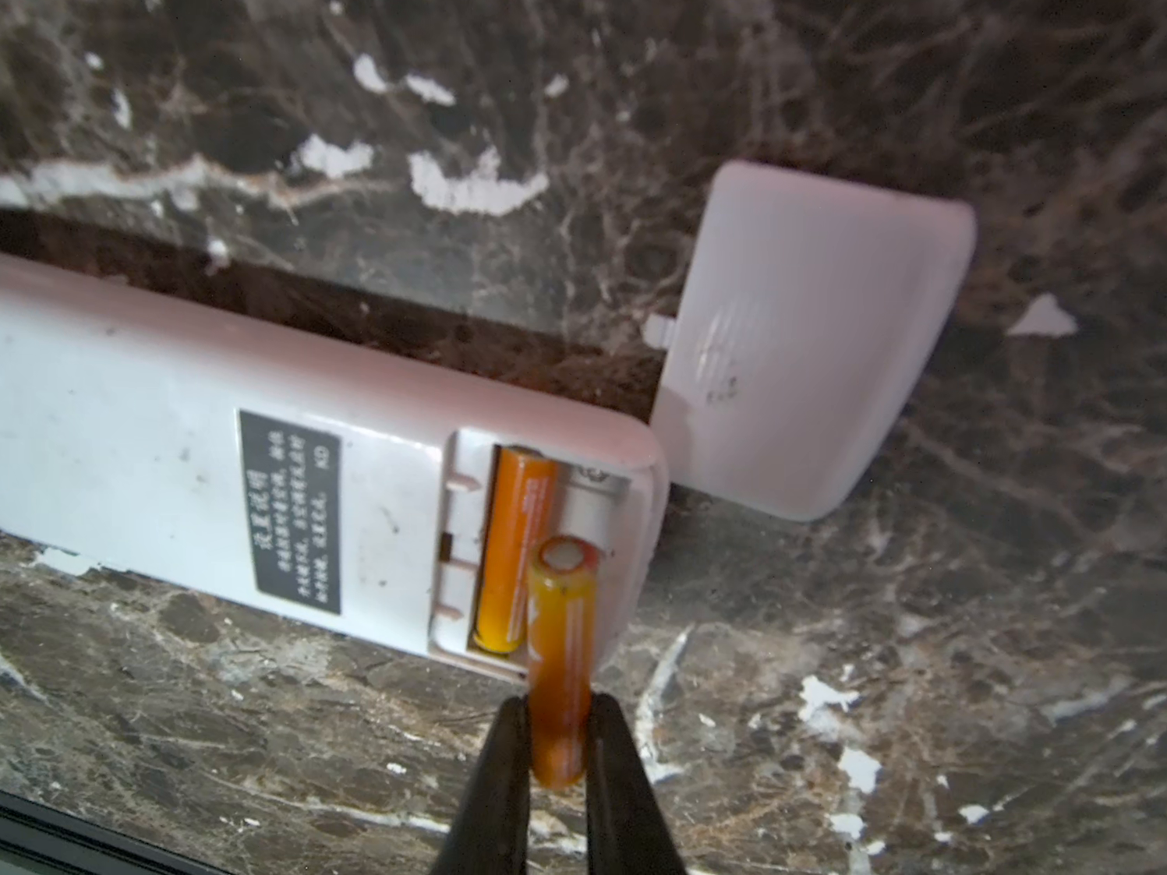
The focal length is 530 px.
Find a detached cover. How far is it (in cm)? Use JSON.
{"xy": [827, 269], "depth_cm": 7.2}
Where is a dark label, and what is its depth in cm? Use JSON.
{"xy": [291, 457], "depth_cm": 8.5}
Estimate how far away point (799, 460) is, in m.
0.09
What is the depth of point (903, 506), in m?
0.09
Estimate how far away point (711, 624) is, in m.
0.11
